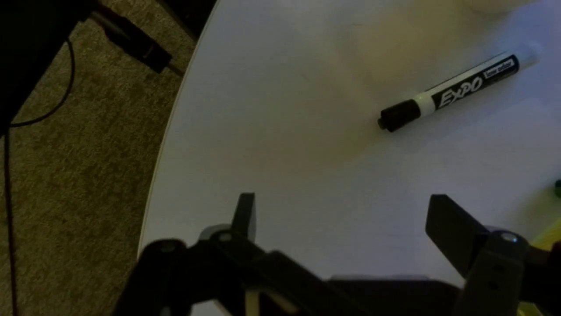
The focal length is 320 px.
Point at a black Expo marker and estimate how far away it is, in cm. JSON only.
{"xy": [511, 62], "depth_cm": 23.2}
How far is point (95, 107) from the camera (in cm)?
102.3
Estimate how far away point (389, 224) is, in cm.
25.0
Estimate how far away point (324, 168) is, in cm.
25.1
